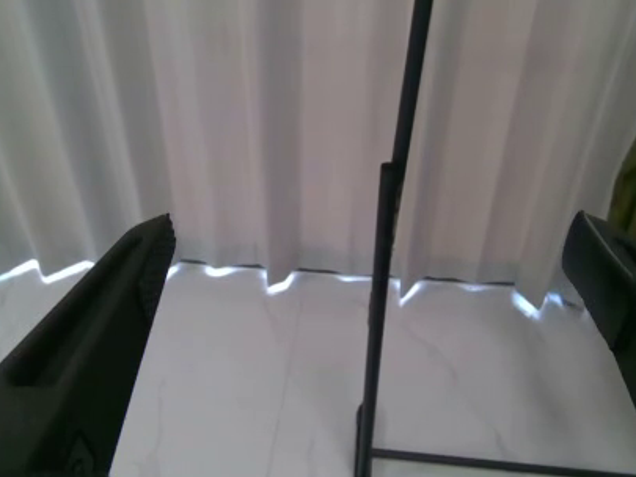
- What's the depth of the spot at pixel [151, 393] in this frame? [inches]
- The camera is 50.8 inches from the spot at pixel [151, 393].
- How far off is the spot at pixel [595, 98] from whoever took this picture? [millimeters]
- Maybe 1286 millimeters.
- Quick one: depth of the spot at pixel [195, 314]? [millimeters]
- I'd estimate 1531 millimeters.
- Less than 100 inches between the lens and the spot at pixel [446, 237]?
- Yes
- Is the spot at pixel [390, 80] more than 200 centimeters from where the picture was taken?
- No
